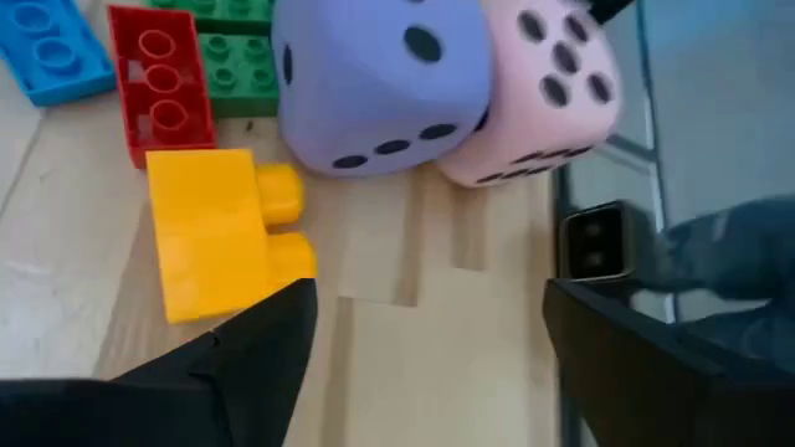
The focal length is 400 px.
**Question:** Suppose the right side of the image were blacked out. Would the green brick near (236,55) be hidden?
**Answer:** no

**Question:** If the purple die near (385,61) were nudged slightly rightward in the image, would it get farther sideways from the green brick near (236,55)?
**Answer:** yes

